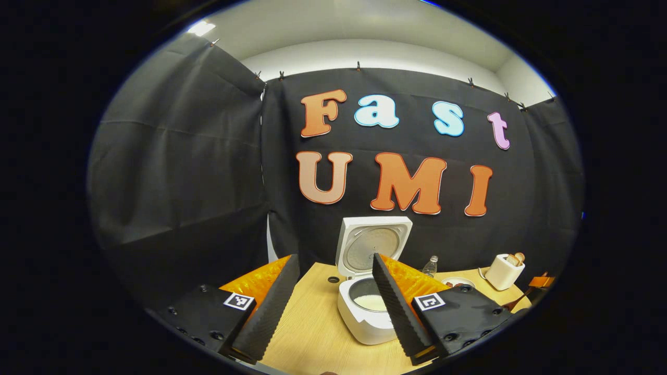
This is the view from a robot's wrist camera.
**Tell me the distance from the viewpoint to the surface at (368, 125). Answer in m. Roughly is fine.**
0.80 m.

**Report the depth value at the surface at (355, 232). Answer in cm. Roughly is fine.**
44 cm.

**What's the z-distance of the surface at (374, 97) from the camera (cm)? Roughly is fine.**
77 cm.

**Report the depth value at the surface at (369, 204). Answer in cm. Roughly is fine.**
83 cm.

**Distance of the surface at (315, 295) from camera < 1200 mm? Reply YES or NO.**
YES.

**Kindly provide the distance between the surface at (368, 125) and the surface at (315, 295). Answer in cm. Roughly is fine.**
95 cm.

